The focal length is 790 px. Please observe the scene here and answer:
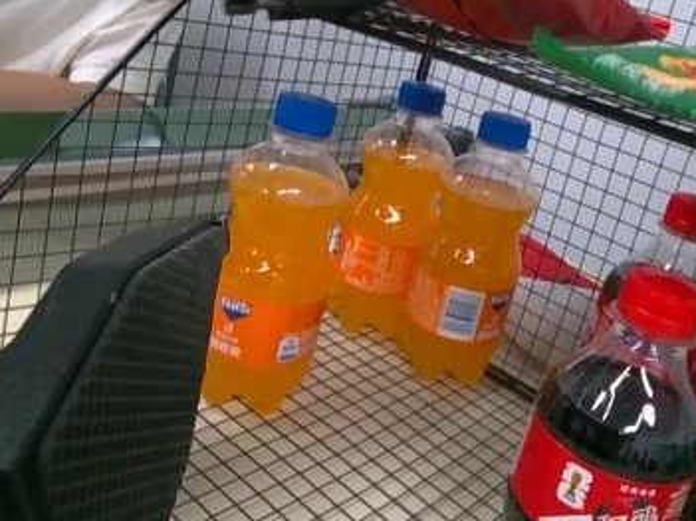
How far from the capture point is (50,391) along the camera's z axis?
0.064m

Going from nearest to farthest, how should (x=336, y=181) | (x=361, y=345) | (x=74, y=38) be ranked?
(x=336, y=181)
(x=361, y=345)
(x=74, y=38)

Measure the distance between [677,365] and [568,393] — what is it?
0.134ft

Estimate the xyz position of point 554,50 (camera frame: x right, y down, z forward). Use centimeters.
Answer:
(6.2, -6.3, 22.7)

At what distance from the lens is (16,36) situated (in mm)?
907

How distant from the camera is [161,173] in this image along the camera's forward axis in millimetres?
516

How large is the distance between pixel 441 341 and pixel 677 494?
18.6 cm

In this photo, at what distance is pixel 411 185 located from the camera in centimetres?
44.9

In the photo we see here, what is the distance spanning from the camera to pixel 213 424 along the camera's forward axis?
40.1 centimetres

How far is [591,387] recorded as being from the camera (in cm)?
27.4

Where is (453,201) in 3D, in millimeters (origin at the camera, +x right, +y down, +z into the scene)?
(58, -33, 426)

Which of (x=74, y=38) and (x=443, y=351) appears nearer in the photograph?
(x=443, y=351)

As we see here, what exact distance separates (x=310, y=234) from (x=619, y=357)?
6.18 inches

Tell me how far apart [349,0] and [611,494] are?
20.5cm

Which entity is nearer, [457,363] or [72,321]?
[72,321]

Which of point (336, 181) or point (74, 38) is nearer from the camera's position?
point (336, 181)

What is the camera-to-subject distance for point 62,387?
64 millimetres

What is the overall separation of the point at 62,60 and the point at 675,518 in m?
0.849

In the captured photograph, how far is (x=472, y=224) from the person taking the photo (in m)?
0.426

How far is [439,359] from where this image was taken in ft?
1.487

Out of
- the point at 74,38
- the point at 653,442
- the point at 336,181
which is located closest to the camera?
the point at 653,442

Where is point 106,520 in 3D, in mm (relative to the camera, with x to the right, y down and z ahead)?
(-20, 22, 70)

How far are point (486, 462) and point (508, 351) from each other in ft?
0.349
